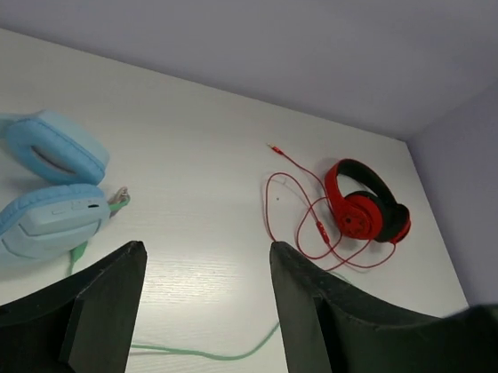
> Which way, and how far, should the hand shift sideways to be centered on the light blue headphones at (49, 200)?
163 mm left
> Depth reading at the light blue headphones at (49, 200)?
345 mm
